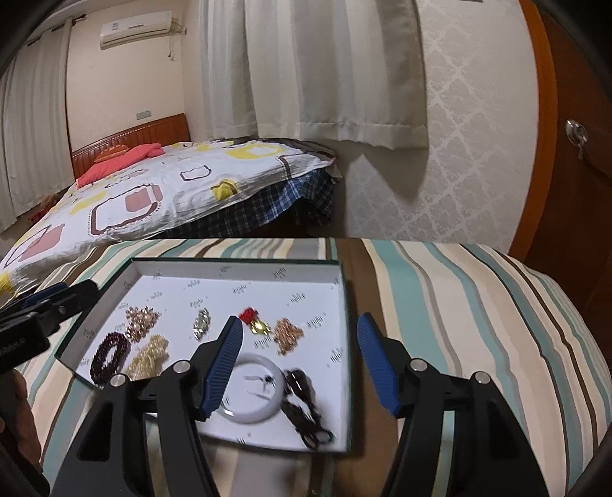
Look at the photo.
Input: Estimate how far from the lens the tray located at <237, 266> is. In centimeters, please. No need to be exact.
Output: 30 centimeters.
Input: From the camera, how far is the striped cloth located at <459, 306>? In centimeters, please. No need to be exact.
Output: 24 centimeters.
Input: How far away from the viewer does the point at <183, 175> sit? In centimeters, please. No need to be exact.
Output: 72 centimeters.
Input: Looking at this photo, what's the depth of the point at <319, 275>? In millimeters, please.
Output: 291 millimeters.
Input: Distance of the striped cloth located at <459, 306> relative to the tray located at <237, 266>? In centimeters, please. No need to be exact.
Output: 29 centimeters.
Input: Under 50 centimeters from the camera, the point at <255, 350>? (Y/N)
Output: Y.
